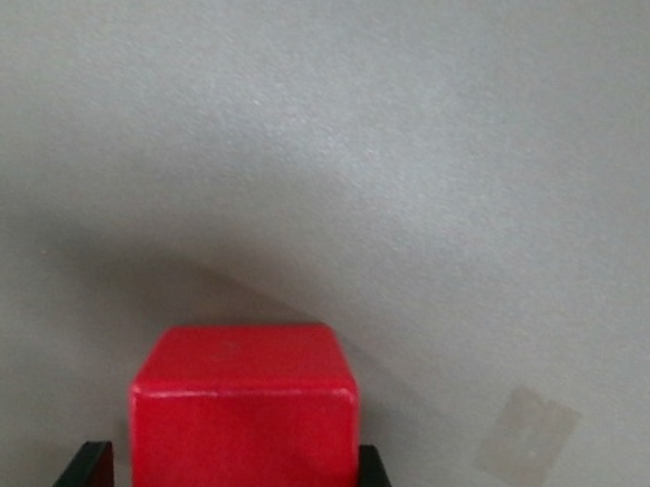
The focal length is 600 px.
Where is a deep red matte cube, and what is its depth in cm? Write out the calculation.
Location: (242, 410)
Opposite edges: (133, 460), (356, 455)
Size in pixels = √((356 - 133)² + (460 - 455)²) = 223 px
Actual size ≈ 4.9 cm
Distance = focal length · actual size / size in pixels = 600 · 4.9 / 223 = 13.2 cm
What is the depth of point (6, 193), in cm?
16.9
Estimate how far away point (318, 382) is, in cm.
13.1
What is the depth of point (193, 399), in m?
0.128
